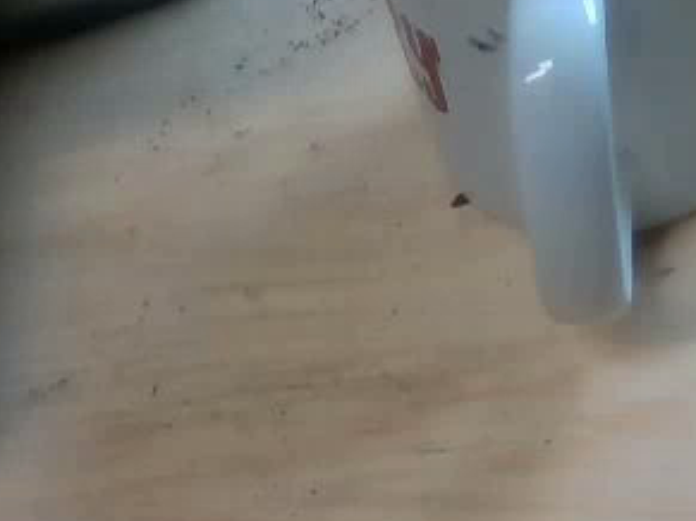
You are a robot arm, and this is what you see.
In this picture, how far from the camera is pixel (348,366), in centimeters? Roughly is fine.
about 32 centimeters

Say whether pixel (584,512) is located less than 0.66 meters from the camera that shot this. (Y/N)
Y

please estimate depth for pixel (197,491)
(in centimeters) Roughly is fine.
about 31 centimeters

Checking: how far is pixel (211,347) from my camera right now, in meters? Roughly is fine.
about 0.34 meters

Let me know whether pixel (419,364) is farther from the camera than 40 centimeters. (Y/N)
N

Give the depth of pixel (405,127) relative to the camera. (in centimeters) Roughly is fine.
about 36 centimeters

